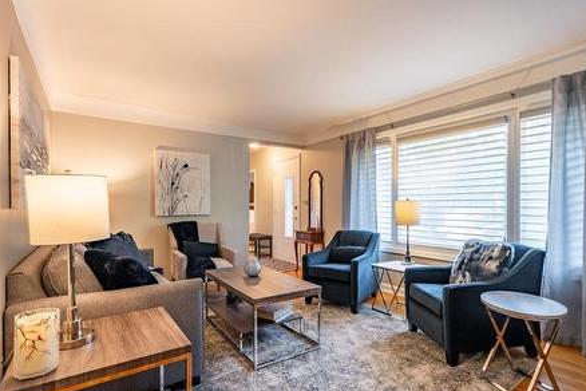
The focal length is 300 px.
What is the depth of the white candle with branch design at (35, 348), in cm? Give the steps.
Edges: (37, 309), (34, 378)
Actual size ≈ 22.3 cm
Apparent size = √((37 − 34)² + (378 − 309)²) = 69 px
Distance = focal length × actual size / apparent size = 300 × 22.3 / 69 = 97.0 cm
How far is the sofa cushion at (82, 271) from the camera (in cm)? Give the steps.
Edges: (42, 286), (101, 286)
Actual size ≈ 32.2 cm
Apparent size = 101 − 42 = 59 px
Distance = focal length × actual size / apparent size = 300 × 32.2 / 59 = 163.7 cm
